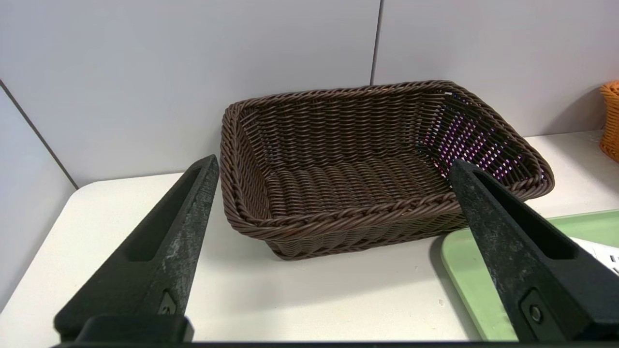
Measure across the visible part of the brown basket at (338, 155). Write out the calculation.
Real size ≈ 18.7 cm
Edges: (373, 86), (396, 242)
Apparent size = √((396 - 373)² + (242 - 86)²) = 158 px
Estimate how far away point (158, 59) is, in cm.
33.4
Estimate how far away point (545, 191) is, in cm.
26.9
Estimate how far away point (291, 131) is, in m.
0.392
